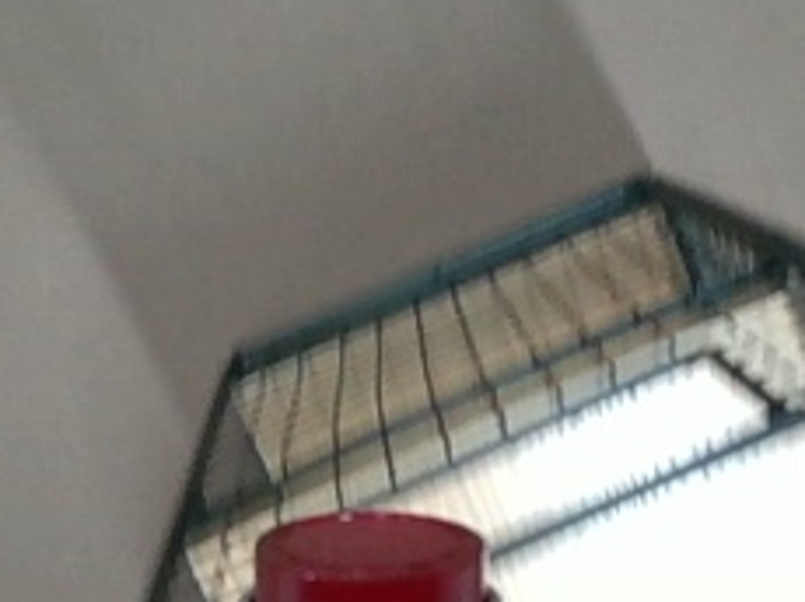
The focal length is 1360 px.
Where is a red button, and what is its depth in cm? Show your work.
Position in the image: (355, 579)
Edges: (257, 577), (481, 577)
Span in the image = 481 − 257 = 224 px
Physical span ≈ 2.2 cm
Depth = focal length × physical span / span in the image = 1360 × 2.2 / 224 = 13.4 cm
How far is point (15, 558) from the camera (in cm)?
47.3
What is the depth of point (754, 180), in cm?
45.5
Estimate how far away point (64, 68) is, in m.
0.429
